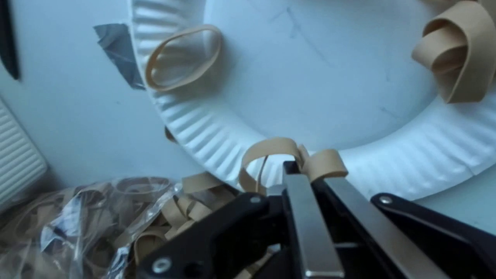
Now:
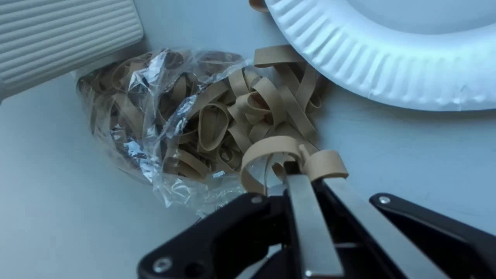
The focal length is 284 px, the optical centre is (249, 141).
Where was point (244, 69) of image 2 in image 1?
[175, 196]
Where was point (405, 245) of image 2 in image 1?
on the gripper
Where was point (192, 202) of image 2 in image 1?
out of view
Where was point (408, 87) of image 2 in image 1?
hidden
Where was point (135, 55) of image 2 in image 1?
[41, 188]
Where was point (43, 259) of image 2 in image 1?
out of view
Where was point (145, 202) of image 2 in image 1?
out of view
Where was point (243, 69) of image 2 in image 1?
[173, 196]
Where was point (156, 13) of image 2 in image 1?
[61, 146]
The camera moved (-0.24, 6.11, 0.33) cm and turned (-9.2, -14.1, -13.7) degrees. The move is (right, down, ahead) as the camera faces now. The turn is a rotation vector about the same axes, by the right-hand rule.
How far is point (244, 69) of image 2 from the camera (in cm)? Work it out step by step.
Same point in image 1: (175, 196)
Lens distortion: small
Without the rotation = (175, 196) rotated by (9.2, 14.1, 13.7) degrees = (242, 139)
Parallax in y = 139 - 69 = 70 px
Pixels from centre = 139 - 141 = -2 px
Depth = (focal length · move down - pixels from centre · move ahead) / parallax = (284 · 6.11 - (-2) · 0.33) / 70 = (1735.24 - (-0.66)) / 70 = 1735.9 / 70 = 24.8 cm
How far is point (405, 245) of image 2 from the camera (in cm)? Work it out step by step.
Same point in image 1: it moves with the camera, so can't triangulate
Depth ≈ 8.5 cm
